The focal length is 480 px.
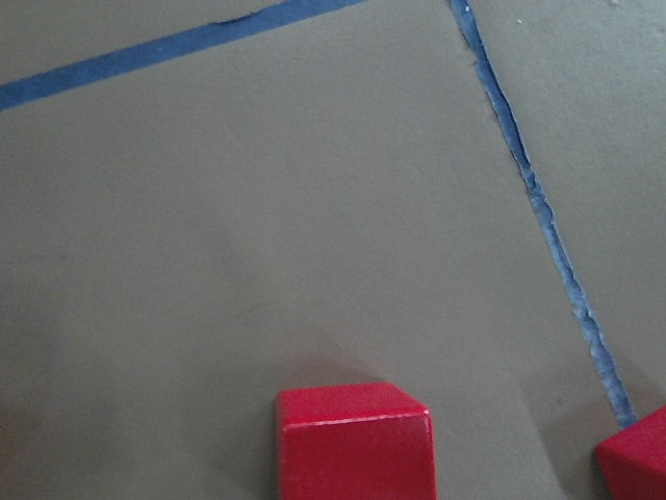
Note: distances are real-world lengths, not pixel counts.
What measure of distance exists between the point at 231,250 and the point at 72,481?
0.107 meters

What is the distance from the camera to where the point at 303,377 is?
0.202m

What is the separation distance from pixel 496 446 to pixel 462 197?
11.1cm

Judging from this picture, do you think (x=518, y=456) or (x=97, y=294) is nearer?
(x=97, y=294)

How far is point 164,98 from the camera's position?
20.3cm

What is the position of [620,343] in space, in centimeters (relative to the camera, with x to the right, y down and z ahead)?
(13.5, 4.2, 22.6)

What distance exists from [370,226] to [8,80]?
0.159m

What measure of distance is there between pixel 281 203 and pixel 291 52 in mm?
68

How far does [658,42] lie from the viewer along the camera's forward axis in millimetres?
244

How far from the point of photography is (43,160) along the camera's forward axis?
7.62 inches

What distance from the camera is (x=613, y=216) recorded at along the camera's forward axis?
23.1 centimetres

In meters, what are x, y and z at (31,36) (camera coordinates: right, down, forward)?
(-0.124, -0.088, 0.197)

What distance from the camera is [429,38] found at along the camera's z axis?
0.736 feet

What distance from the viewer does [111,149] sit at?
0.649ft

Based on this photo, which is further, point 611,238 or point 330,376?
point 611,238

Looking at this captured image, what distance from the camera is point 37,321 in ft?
0.617

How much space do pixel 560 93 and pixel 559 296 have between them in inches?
3.84

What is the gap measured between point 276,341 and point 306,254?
3.8 centimetres

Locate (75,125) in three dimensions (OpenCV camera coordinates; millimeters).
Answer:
(-105, -52, 196)

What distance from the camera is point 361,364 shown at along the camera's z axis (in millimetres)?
206
